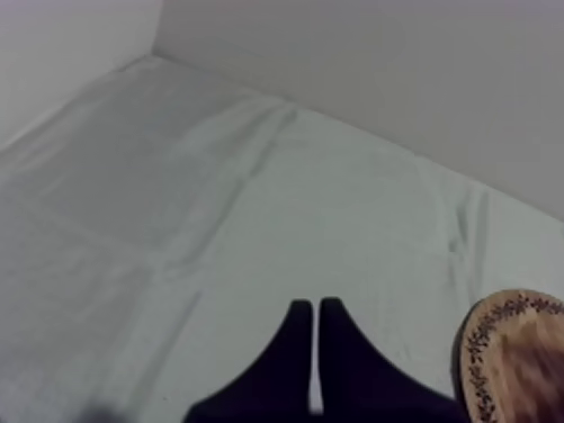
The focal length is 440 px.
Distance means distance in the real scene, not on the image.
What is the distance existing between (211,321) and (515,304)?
13.60 inches

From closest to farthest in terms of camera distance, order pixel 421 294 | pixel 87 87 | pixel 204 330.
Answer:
1. pixel 204 330
2. pixel 421 294
3. pixel 87 87

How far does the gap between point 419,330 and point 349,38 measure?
0.432 m

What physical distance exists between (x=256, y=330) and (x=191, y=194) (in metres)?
0.168

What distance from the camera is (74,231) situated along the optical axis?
0.358 meters

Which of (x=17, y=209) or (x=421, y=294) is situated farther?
(x=421, y=294)

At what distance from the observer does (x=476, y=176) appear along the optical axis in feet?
2.205

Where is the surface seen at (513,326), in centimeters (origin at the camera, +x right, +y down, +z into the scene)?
(25.5, 12.8, 42.0)

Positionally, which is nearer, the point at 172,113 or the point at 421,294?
the point at 421,294

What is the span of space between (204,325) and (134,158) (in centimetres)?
22.4

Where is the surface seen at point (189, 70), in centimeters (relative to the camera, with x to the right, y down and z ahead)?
(-15.0, -22.6, 66.4)

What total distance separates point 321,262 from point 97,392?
0.241m

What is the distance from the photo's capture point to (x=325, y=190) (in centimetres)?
51.6

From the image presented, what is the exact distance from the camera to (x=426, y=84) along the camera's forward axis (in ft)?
2.027

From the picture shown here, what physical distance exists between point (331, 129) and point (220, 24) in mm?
244

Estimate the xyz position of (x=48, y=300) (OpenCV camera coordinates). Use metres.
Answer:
(-0.181, 0.068, 0.298)

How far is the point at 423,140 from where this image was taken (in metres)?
0.662

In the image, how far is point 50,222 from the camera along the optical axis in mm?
355

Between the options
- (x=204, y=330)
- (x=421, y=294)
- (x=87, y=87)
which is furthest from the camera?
(x=87, y=87)

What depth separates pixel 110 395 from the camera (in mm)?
258

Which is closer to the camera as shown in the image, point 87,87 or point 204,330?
point 204,330

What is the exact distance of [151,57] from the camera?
67.0 centimetres

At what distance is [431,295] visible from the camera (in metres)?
0.428
